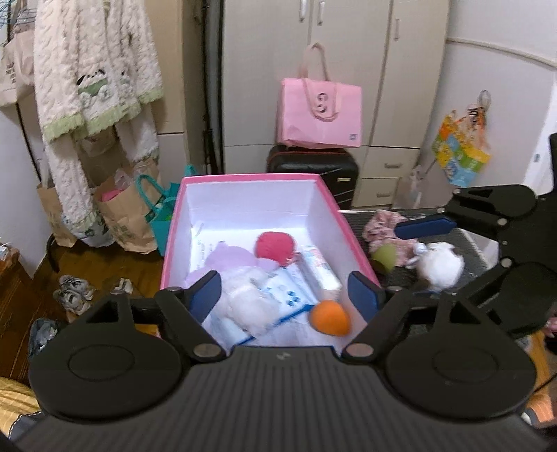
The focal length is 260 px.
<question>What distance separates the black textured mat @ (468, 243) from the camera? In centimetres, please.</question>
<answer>45.6</answer>
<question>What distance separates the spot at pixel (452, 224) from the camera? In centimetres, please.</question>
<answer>18.5</answer>
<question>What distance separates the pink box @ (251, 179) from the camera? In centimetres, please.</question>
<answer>38.1</answer>
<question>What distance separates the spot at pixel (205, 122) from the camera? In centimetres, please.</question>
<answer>125.2</answer>
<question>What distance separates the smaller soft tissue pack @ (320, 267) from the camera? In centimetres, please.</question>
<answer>33.2</answer>
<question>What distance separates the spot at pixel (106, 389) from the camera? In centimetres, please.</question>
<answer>3.6</answer>
